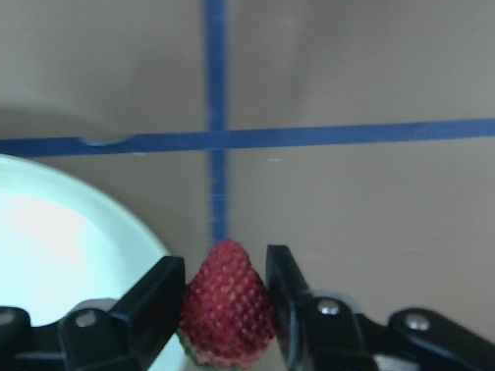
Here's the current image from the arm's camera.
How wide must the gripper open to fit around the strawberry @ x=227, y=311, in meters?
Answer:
0.029 meters.
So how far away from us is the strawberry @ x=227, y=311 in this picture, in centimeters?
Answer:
12.9 centimeters.
